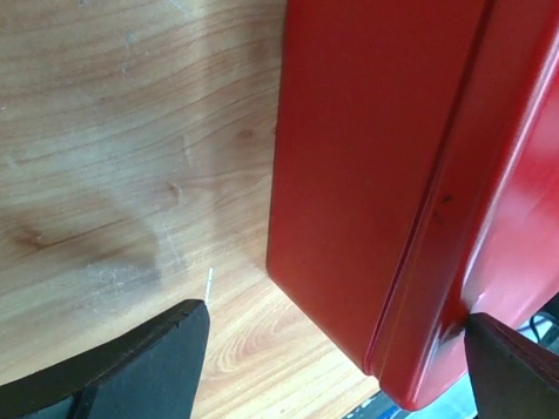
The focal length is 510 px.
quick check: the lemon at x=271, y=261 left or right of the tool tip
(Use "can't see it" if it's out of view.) can't see it
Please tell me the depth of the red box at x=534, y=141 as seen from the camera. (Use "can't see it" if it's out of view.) Roughly 3.8 inches from the viewpoint.
